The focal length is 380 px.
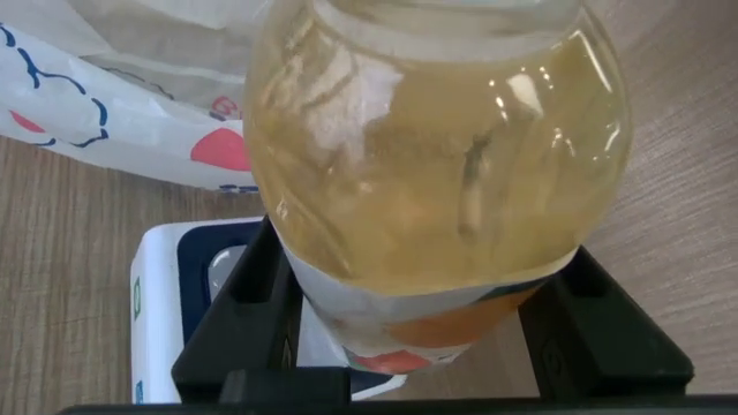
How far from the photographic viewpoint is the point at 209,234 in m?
0.192

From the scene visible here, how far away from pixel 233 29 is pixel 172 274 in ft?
0.753

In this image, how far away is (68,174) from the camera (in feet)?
0.643

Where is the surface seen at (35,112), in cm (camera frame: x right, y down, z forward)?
(-13.7, -3.8, 15.4)

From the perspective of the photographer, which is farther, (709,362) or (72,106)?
(709,362)

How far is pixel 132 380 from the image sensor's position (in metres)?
0.176

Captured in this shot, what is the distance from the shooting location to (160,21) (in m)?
0.290

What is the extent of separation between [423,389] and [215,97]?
0.264 meters

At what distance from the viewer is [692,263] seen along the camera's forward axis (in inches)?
9.80

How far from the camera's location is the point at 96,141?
0.164m

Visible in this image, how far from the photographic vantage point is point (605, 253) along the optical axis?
0.295m

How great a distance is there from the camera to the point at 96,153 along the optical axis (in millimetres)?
172

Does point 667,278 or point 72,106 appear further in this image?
point 667,278

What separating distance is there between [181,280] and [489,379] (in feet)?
0.683

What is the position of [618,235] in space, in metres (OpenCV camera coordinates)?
(0.193, 0.024, 0.288)

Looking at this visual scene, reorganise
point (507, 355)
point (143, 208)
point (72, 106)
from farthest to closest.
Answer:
1. point (507, 355)
2. point (143, 208)
3. point (72, 106)

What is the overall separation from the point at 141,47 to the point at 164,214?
15.2cm

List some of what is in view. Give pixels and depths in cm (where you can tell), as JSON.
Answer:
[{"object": "bottle", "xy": [432, 183]}, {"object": "scanner", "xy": [173, 293], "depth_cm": 17.5}]
